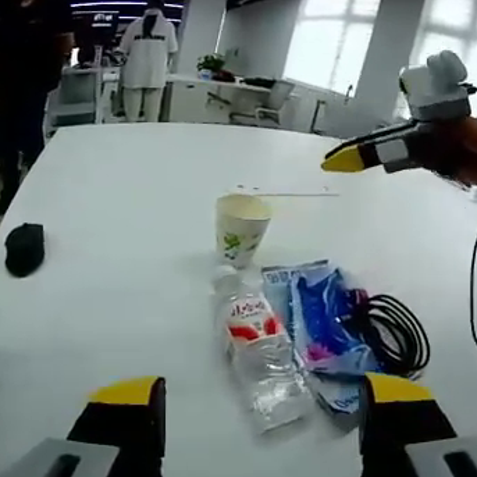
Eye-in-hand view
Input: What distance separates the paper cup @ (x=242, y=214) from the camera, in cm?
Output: 37.8 cm.
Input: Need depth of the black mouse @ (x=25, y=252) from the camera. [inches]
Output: 11.2 in.
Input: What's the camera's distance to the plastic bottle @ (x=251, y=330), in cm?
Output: 24.8 cm.
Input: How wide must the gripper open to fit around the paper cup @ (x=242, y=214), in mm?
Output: 61 mm.
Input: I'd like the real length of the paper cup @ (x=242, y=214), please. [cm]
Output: 9.4 cm.
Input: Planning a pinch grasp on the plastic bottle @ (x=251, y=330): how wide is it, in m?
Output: 0.056 m.
